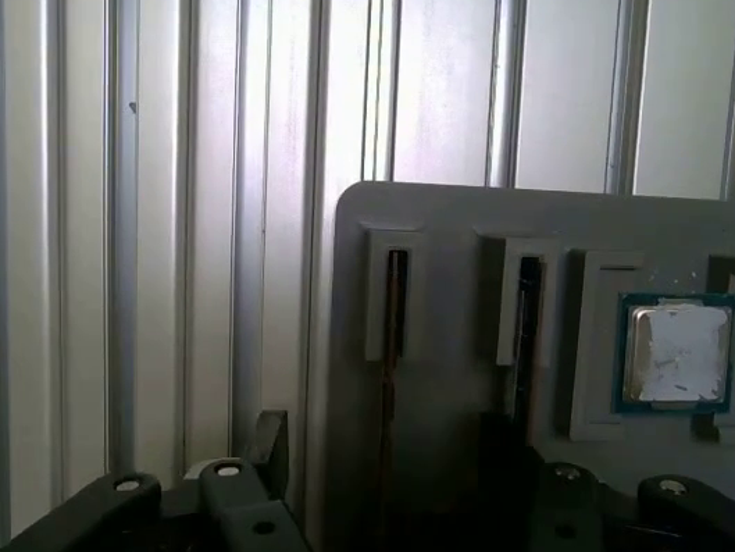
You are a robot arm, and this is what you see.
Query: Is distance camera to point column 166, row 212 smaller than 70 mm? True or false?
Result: false
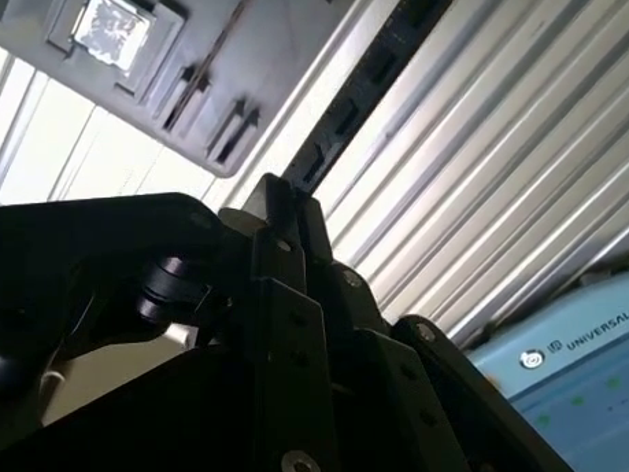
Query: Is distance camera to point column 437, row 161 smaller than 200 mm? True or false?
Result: false
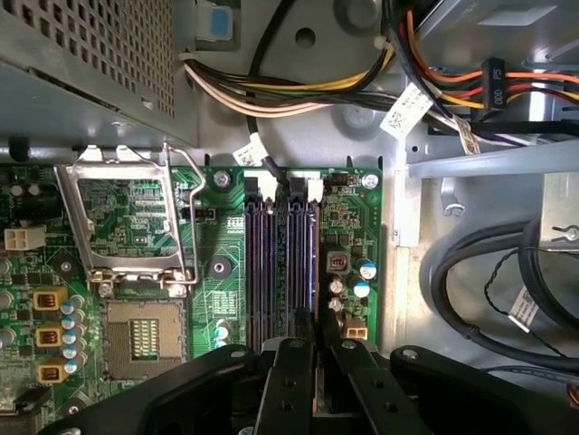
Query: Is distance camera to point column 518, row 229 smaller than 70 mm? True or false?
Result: false
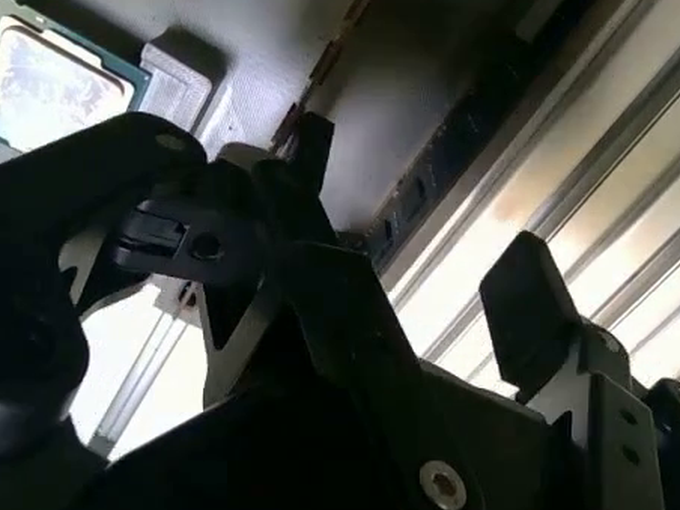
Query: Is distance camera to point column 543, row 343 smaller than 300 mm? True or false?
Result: true
